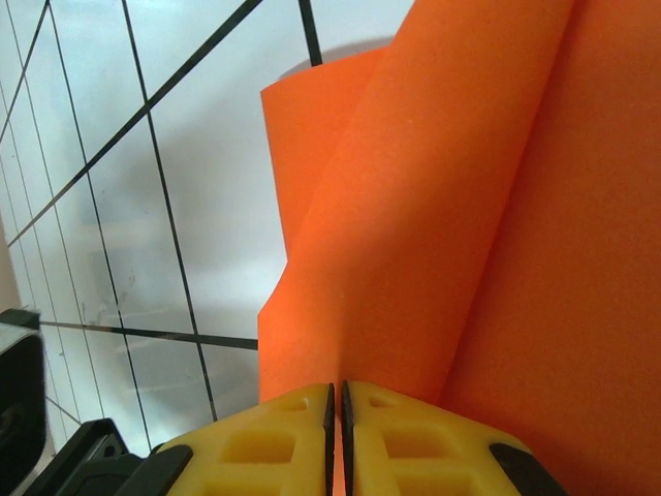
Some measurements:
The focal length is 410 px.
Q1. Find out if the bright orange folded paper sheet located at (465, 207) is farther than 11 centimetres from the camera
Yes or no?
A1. No

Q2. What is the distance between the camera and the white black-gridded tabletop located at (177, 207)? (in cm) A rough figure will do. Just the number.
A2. 17

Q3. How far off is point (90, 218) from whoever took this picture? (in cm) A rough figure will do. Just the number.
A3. 25

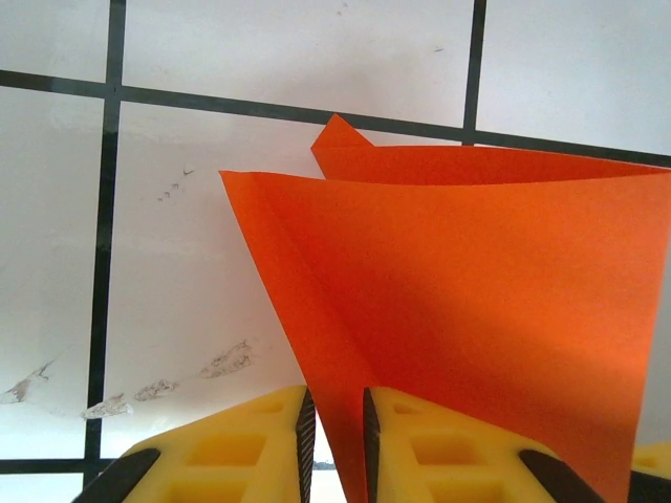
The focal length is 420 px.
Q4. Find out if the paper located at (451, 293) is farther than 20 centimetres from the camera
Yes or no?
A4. No

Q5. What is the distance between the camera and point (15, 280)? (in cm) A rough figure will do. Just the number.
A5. 11

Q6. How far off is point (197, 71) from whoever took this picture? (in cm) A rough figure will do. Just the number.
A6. 11

